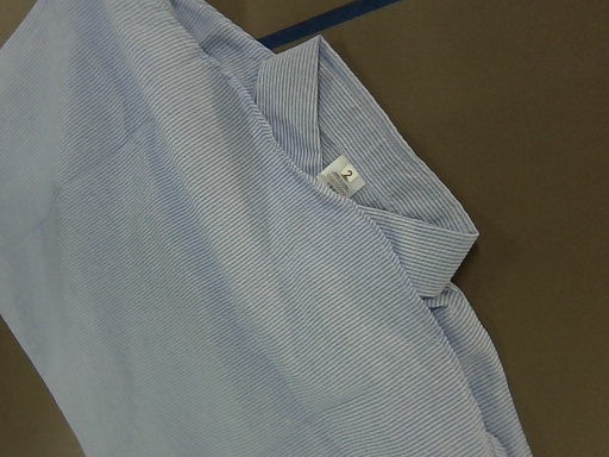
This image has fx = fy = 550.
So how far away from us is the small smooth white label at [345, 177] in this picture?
About 13.6 in.
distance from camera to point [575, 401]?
Looks like 13.2 in.
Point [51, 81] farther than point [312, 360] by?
3.2 in more distance.
